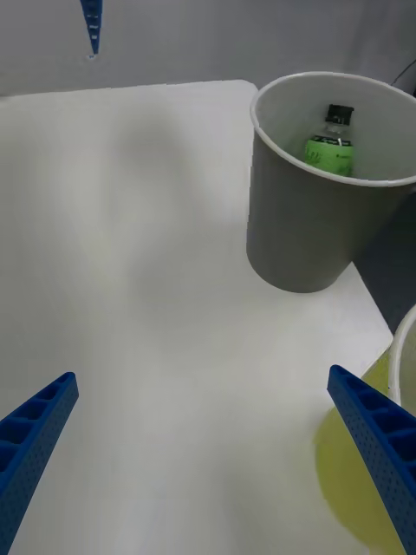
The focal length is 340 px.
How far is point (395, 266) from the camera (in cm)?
146.1
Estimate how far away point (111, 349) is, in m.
0.448
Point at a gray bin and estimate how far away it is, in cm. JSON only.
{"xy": [294, 234], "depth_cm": 40.3}
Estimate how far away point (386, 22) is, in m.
1.664
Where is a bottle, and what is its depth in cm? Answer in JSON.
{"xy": [329, 151], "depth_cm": 42.9}
